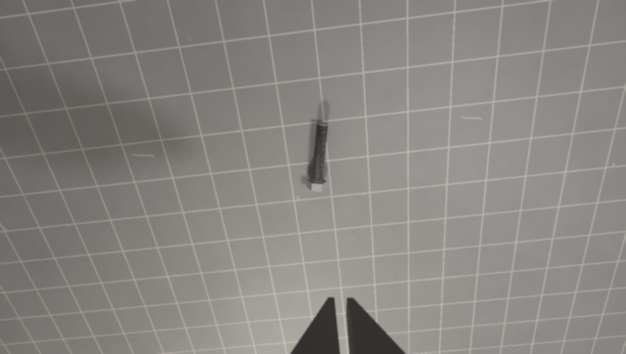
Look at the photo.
Which way should the end effector shift to line up with the surface at (594, 220), left or right?
right
Give the straight-line distance between the bolt seen at (319, 159) and the tool tip. (Unit: cm)
15.6
If the hand keeps moving straight where it points, how far until the fingertips are level with the surface at (594, 220)? (Unit: cm)
17.4
What distance lies between the surface at (342, 4) and the tips of the gripper? (Unit: cm)
21.5
